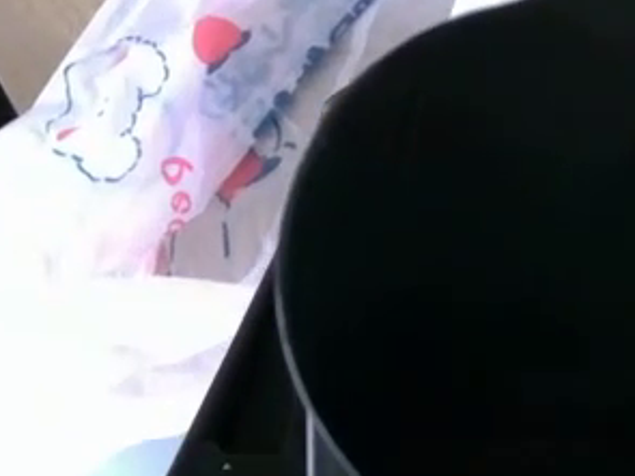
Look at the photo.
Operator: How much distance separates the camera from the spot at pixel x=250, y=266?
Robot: 34.0 centimeters
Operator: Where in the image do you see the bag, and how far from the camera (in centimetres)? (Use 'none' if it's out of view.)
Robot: x=233, y=82, 37.4 centimeters
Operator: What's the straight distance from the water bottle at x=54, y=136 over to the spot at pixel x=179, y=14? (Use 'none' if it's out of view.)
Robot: none
